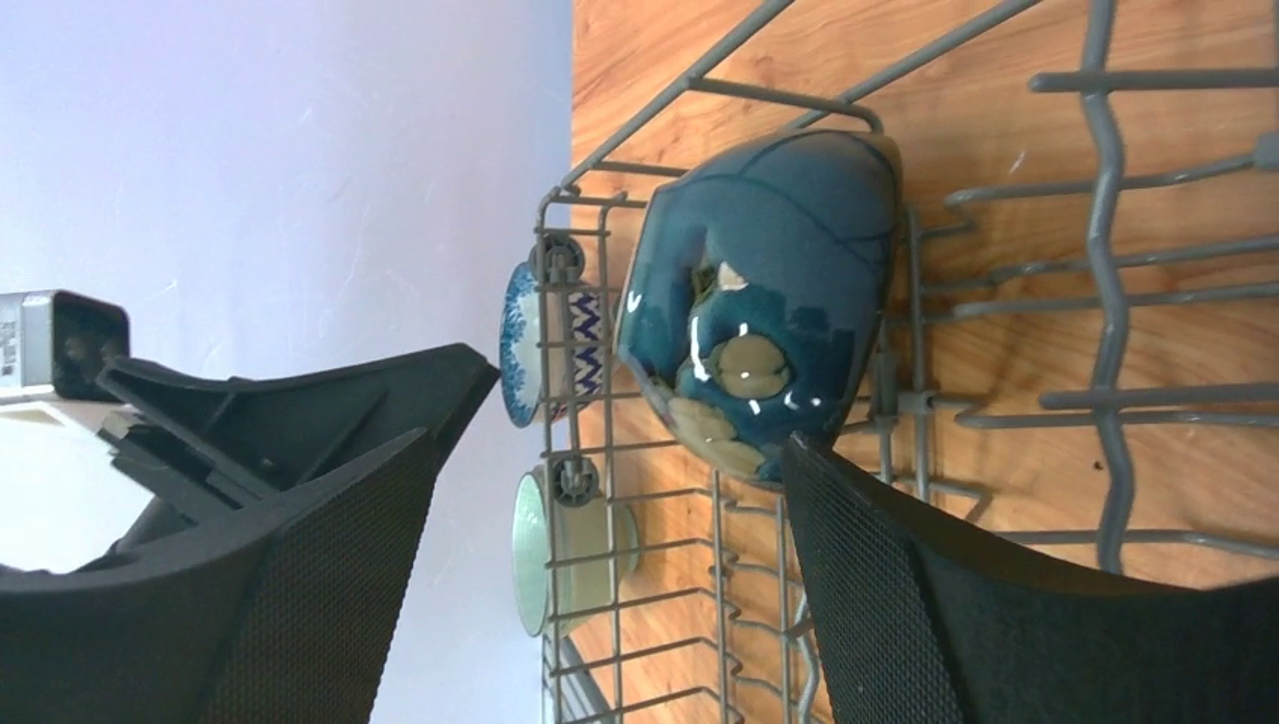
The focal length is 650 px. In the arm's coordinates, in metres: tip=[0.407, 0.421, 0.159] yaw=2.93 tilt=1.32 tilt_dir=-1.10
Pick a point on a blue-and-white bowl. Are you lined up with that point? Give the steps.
Blue-and-white bowl: pixel (521, 325)
Where the gripper would land, going straight down: (1007, 419)
Gap right in the image ≈ -0.373 m
Gap up in the image ≈ 0.041 m
Image right, in the arm's axes = (cos(yaw), sin(yaw)) = (cos(2.93), sin(2.93)) = (-0.978, 0.210)
Image up, in the arm's axes = (-sin(yaw), cos(yaw)) = (-0.210, -0.978)
Move = gap right * image right + gap up * image up = -0.373 * (-0.978, 0.210) + 0.041 * (-0.210, -0.978) = (0.356, -0.118) m
Target = tip + move = (0.407, 0.421) + (0.356, -0.118) = (0.763, 0.303) m
Length of the move = sqrt(0.356^2 + (-0.118)^2) = 0.375 m
Lined up (within 0.02 m)? 0.375 >= 0.02, so no
